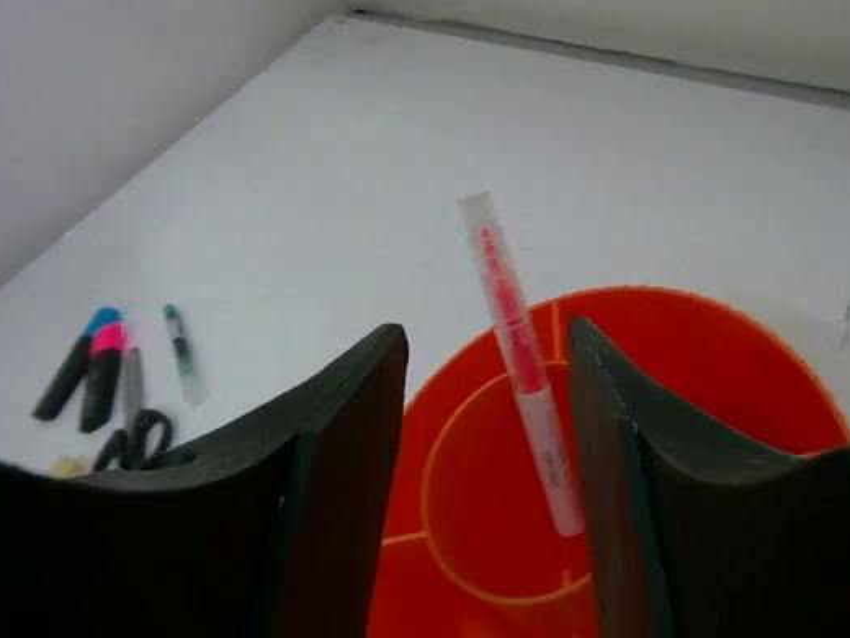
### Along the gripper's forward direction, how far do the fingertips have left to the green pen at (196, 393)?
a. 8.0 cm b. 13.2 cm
b.

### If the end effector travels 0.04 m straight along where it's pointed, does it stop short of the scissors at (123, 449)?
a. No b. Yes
b.

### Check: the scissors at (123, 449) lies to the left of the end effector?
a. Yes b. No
a.

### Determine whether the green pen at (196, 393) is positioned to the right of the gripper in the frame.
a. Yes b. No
b.

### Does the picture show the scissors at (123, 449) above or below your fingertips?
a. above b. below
b.

